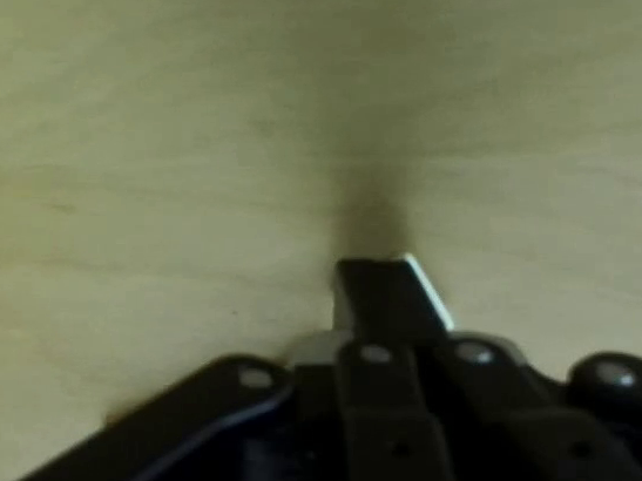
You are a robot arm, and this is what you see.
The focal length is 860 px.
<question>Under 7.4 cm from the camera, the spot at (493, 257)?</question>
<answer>Nope</answer>
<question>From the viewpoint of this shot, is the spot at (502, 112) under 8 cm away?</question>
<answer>Nope</answer>
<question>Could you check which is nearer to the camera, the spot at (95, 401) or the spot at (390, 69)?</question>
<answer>The spot at (390, 69)</answer>
